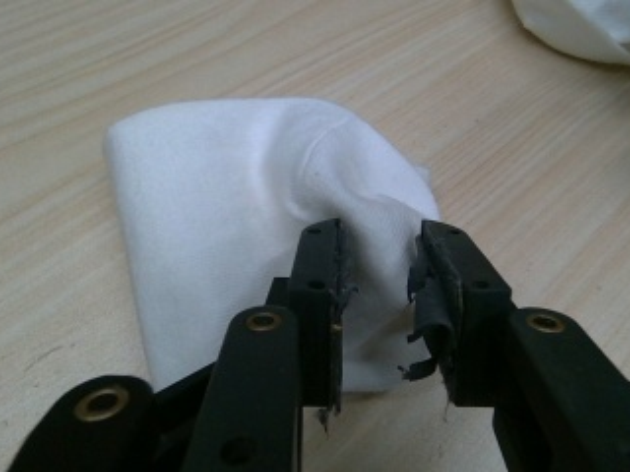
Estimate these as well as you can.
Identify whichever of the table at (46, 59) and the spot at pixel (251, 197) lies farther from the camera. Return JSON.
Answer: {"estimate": "table at (46, 59)"}
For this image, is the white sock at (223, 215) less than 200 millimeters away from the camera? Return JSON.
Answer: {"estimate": true}
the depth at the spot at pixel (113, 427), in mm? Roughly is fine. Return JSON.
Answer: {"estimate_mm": 55}
